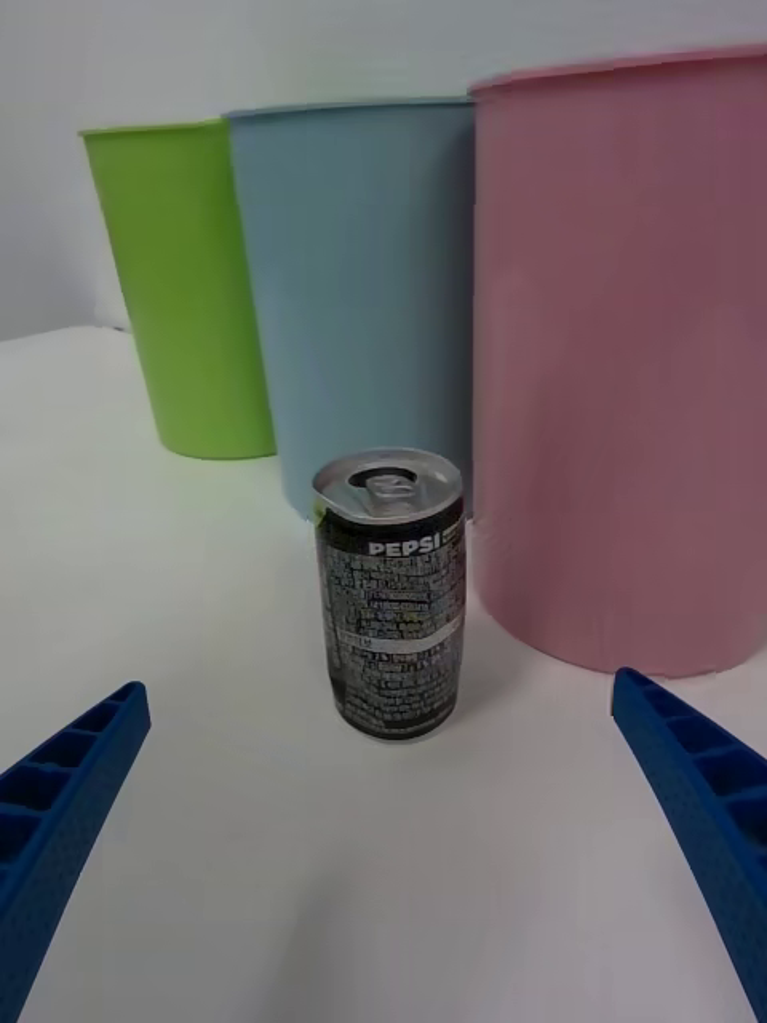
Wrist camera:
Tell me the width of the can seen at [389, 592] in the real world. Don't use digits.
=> Fifty-two millimetres
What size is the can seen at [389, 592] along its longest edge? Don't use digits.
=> One hundred twelve millimetres
